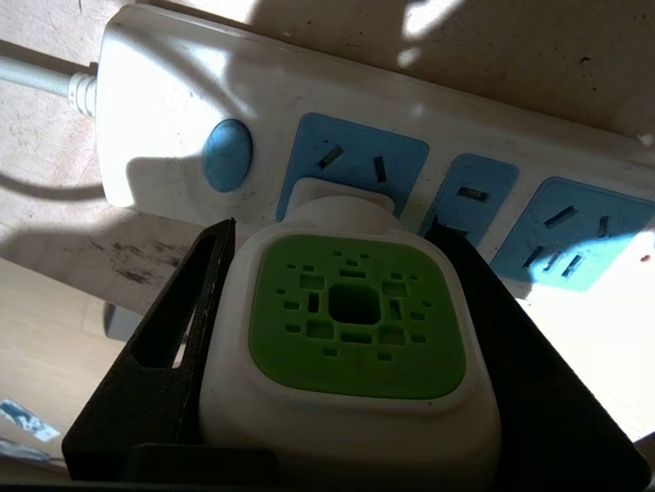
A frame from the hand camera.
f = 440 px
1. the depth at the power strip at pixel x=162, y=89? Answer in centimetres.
11.0
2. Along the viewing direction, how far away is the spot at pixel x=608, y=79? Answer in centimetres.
13.6
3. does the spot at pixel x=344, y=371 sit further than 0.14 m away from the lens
no
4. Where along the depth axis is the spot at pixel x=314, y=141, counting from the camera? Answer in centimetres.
11.8
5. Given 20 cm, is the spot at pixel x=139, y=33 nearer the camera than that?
yes
